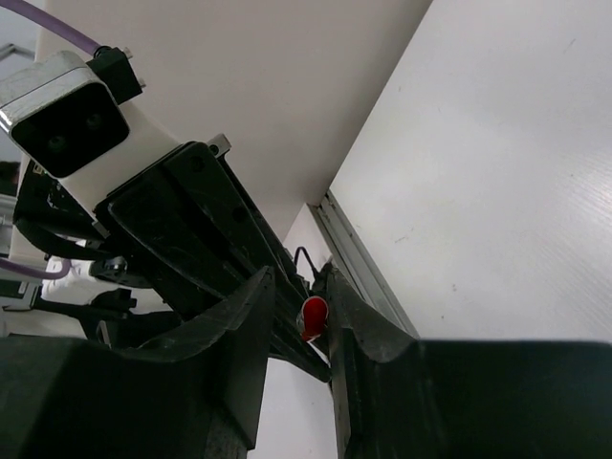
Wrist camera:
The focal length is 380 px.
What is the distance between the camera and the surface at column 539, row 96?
424 mm.

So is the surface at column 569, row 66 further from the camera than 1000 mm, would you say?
No.

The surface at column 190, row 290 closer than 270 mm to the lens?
Yes.

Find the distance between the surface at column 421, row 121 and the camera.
592 mm.

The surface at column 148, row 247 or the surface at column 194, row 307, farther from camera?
The surface at column 194, row 307.

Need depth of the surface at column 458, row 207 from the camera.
490 mm.

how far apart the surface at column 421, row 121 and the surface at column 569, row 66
219 mm.

